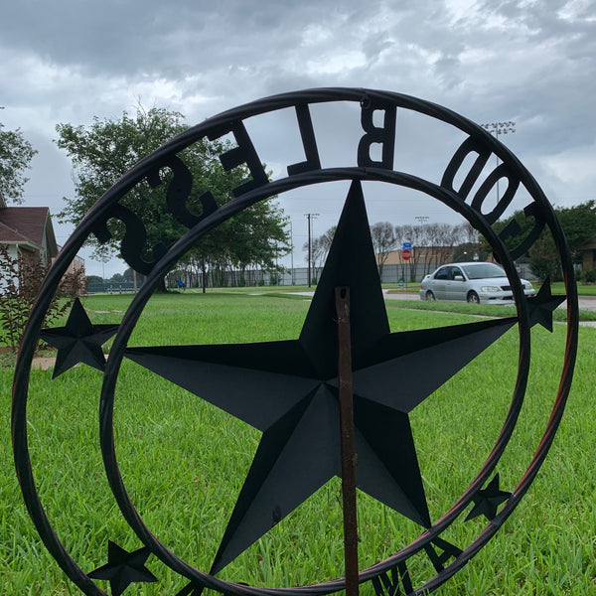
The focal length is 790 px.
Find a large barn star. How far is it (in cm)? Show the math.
Position in the image: (311, 393)
Endpoints: (213, 563), (514, 319)
Apparent size = sqrt((514 - 213)^2 + (563 - 319)^2) = 387 px
Real size ≈ 56.1 cm
Depth = focal length * real size / apparent size = 790 * 56.1 / 387 = 114.5 cm
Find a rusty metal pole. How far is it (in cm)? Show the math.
Position in the image: (347, 439)
Endpoints: (341, 287), (353, 594)
Apparent size = sqrt((353 - 341)^2 + (594 - 287)^2) = 307 px
Real size ≈ 43.0 cm
Depth = focal length * real size / apparent size = 790 * 43.0 / 307 = 110.7 cm
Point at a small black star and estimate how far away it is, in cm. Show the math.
Position in the image: (78, 341)
Endpoints: (52, 375), (116, 325)
Apparent size = sqrt((116 - 52)^2 + (375 - 325)^2) = 81 px
Real size ≈ 11.3 cm
Depth = focal length * real size / apparent size = 790 * 11.3 / 81 = 110.2 cm
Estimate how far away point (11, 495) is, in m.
1.63
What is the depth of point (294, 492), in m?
1.15
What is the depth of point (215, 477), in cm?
172.1
